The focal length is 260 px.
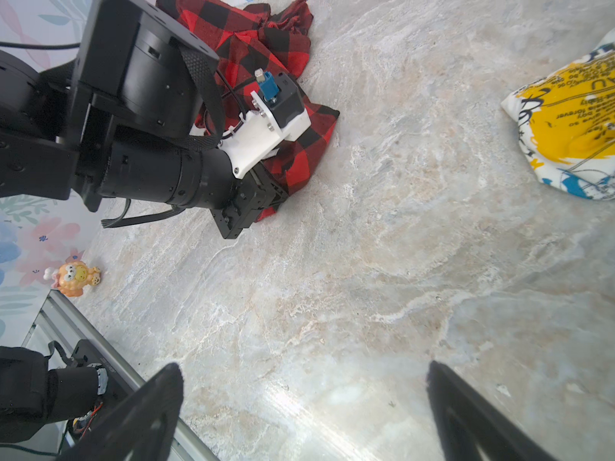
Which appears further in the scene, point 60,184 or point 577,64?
point 577,64

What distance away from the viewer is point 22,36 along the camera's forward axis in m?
0.468

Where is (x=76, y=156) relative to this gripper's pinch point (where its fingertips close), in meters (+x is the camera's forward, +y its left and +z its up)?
(0.059, 0.136, 0.092)

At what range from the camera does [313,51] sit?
0.432 m

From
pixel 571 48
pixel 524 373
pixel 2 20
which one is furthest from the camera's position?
pixel 2 20

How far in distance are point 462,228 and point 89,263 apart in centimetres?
67.7

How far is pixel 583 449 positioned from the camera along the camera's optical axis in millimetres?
172

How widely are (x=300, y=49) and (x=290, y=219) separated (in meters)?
0.266

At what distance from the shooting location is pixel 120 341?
1.368ft

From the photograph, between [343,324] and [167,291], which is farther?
[167,291]

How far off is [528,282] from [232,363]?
0.310 metres

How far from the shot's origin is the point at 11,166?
138mm

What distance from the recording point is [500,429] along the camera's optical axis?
2.44 inches

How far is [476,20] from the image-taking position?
0.315 meters

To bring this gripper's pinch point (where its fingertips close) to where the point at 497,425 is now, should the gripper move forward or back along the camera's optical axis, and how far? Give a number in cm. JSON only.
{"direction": "back", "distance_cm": 3.2}

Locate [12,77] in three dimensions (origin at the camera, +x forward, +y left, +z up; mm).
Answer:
(147, 167, 82)

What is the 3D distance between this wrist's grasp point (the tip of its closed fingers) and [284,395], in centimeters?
21.1

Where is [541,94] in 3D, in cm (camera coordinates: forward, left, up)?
(23.1, -21.0, 11.5)

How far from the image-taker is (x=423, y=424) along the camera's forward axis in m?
0.213

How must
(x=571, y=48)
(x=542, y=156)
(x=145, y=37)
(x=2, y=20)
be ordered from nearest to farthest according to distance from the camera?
1. (x=145, y=37)
2. (x=542, y=156)
3. (x=571, y=48)
4. (x=2, y=20)

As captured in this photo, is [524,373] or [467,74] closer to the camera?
[524,373]

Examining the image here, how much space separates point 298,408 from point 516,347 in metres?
0.201

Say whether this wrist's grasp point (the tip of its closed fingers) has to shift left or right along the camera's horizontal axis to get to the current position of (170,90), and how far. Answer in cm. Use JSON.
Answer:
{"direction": "left", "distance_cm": 8.5}

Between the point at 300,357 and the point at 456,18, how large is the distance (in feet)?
1.423

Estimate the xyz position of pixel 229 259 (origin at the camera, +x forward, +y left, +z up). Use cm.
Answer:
(36.8, 11.1, -3.9)

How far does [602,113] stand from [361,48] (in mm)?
295

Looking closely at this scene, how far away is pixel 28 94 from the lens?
5.87 inches
